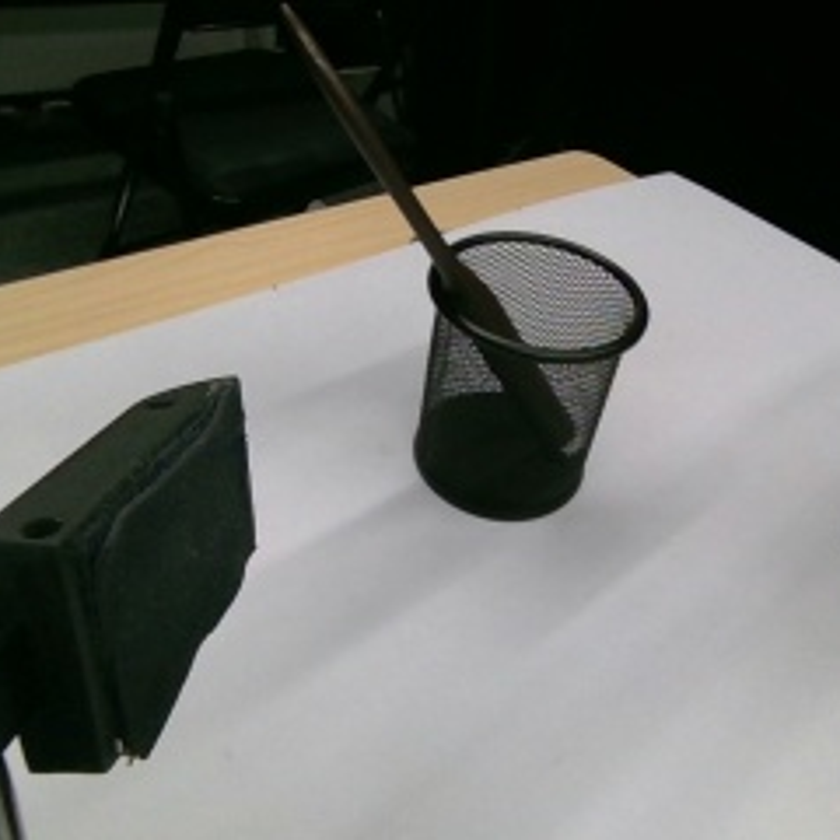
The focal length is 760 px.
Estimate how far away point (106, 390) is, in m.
0.361
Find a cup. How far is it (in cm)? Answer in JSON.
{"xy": [516, 379], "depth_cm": 28.9}
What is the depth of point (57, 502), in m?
0.069
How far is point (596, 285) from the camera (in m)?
0.337
